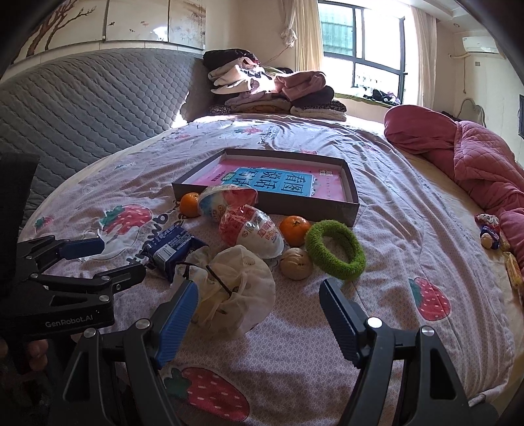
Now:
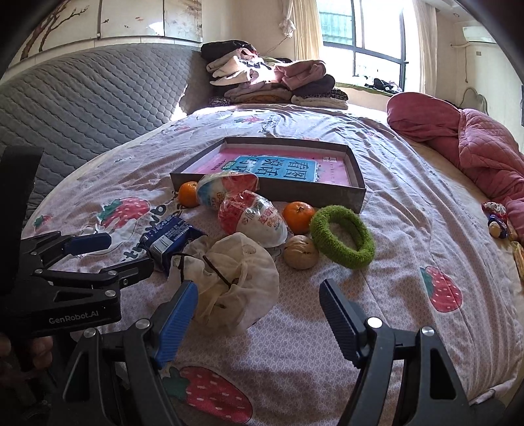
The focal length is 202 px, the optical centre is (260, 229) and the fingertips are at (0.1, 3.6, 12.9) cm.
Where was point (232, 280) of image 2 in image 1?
[232, 288]
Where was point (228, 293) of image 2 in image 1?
[229, 300]
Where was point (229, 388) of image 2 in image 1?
[228, 388]
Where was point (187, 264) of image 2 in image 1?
[192, 273]
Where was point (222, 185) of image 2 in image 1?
[223, 199]
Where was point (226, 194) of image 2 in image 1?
[227, 207]
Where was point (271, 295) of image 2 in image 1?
[267, 303]
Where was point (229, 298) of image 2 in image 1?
[229, 305]
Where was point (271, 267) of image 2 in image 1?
[268, 277]
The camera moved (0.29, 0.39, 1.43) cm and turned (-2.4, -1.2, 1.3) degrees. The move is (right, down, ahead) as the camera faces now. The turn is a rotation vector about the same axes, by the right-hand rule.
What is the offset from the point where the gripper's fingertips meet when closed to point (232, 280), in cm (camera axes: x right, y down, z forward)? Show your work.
Same point in image 1: (232, 288)
Lens distortion: small
With the camera's turn undone = (232, 288) rotated by (2.4, 1.2, -1.3) degrees = (238, 279)
Disparity in x = 238 − 232 = 6 px, too small to triangulate
Estimated depth ≈ 13.4 cm
Right of the camera = (x − centre x) × depth / focal length = (232 − 260) × 13.4 / 202 = -1.9 cm
Down from the camera = (y − centre y) × depth / focal length = (280 − 229) × 13.4 / 202 = 3.4 cm
From the fingertips = (right, down, depth) − fingertips = (-1.9, 3.4, 13.4) − (0.1, 3.6, 12.9) = (-2.0, -0.2, 0.5) cm
Between the fingers? maybe
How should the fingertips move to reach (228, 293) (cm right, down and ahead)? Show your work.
Same point in image 1: (229, 300)
Lens distortion: small
With the camera's turn undone = (229, 300) rotated by (2.4, 1.2, -1.3) degrees = (235, 291)
Disparity in x = 235 − 228 = 7 px, too small to triangulate
Estimated depth ≈ 12.8 cm
Right of the camera ≈ -2.1 cm
Down from the camera ≈ 4.2 cm
From the fingertips = (right, down, depth) − fingertips = (-2.1, 4.2, 12.8) − (0.1, 3.6, 12.9) = (-2.2, 0.6, -0.1) cm
Between the fingers? maybe
